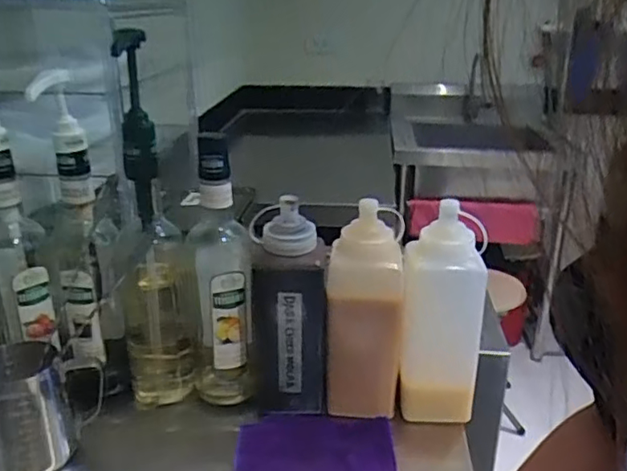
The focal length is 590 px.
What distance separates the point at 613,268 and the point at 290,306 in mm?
327

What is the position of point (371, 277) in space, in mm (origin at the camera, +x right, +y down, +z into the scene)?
(60, 44, 616)

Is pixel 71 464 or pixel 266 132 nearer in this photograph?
pixel 71 464

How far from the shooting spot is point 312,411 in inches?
26.21

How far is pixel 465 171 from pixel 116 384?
6.486 feet

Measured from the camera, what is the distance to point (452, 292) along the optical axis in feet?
1.996

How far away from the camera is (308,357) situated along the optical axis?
64.3 cm

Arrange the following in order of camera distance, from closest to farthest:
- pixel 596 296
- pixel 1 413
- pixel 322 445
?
pixel 596 296 < pixel 1 413 < pixel 322 445

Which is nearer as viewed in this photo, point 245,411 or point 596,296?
point 596,296

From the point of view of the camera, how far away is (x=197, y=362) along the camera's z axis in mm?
731

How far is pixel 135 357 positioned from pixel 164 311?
0.065m

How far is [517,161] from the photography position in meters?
2.320

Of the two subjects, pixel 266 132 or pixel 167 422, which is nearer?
pixel 167 422

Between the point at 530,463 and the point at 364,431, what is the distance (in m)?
0.284

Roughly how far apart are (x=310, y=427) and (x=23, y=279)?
0.345 meters

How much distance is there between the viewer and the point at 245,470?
1.876 feet

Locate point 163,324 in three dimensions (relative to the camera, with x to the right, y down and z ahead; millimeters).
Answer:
(-191, 113, 753)

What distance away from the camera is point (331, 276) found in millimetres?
603

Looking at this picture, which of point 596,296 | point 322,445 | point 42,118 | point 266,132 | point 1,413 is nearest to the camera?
point 596,296

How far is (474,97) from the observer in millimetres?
2644

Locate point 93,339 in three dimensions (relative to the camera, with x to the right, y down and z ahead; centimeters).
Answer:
(-24.7, 11.7, 66.7)

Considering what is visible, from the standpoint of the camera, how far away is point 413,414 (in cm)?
66.2

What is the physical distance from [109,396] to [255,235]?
0.898ft
